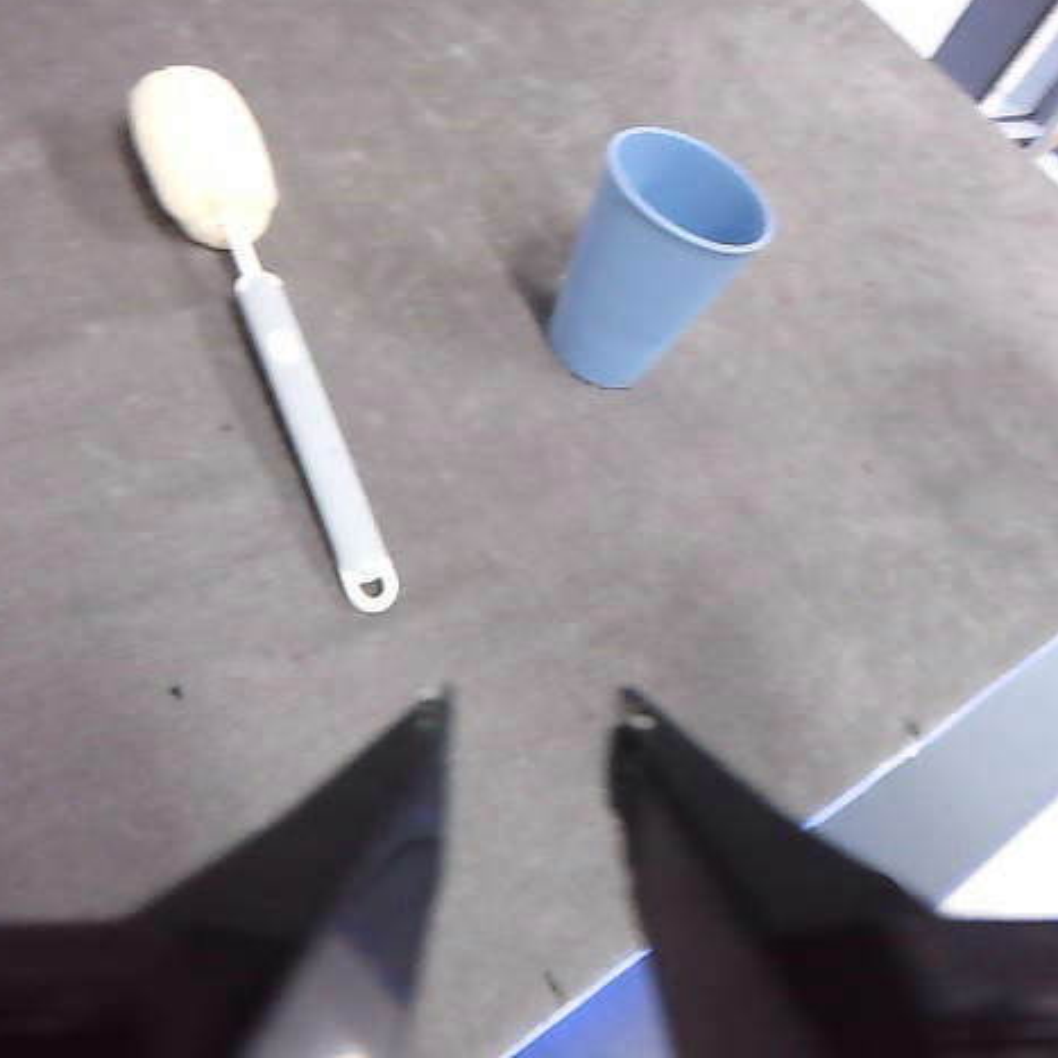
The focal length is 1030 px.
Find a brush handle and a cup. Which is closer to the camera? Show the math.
Brush handle: pixel (363, 560), depth ≈ 39.7 cm
Cup: pixel (660, 277), depth ≈ 46.7 cm
Comparison: 39.7 < 46.7
Closer: brush handle
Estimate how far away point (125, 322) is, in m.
0.435
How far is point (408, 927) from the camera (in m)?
0.107
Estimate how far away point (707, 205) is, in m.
0.517
